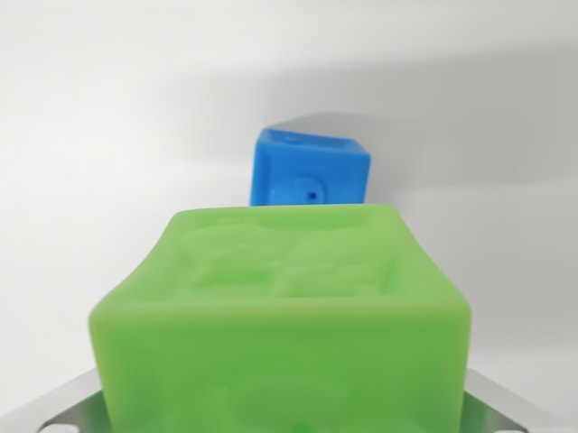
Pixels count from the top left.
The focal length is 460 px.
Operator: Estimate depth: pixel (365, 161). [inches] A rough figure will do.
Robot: Around 8 in.
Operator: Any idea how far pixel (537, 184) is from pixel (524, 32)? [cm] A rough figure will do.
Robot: I get 8 cm.
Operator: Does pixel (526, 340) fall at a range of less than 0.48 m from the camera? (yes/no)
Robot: Yes.
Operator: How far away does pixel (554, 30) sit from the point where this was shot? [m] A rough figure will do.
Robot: Looks like 0.24 m.
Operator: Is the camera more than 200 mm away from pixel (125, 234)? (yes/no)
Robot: Yes.
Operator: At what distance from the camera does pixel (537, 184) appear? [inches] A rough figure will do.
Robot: The camera is 11 in from pixel (537, 184).
